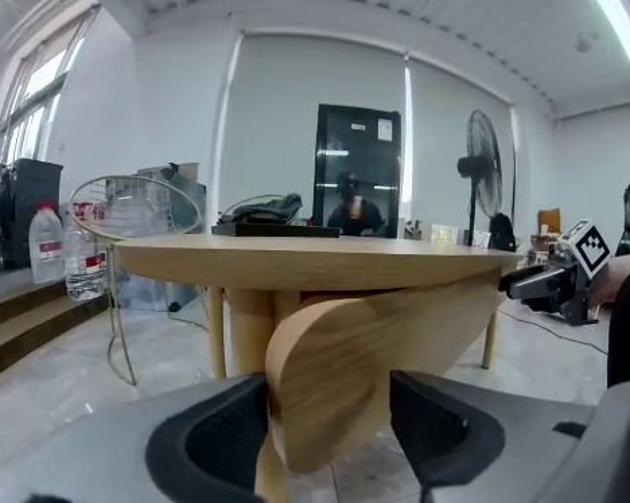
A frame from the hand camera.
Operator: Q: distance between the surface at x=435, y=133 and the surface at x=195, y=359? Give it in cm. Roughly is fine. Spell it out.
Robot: Two hundred seventy centimetres.
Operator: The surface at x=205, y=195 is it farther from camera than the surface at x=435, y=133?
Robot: No.
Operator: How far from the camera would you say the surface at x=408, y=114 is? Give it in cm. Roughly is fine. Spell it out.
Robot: One hundred eighty centimetres.
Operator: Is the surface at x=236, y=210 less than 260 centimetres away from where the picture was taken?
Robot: Yes.
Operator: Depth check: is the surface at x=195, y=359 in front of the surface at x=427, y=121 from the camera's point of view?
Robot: Yes.
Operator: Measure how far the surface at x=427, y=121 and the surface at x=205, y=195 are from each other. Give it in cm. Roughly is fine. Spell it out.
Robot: Two hundred twenty-six centimetres.
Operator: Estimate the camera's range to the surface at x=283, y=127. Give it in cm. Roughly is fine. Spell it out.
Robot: One hundred seventy centimetres.
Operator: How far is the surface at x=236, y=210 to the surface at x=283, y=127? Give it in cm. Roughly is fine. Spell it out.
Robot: Ninety-five centimetres.
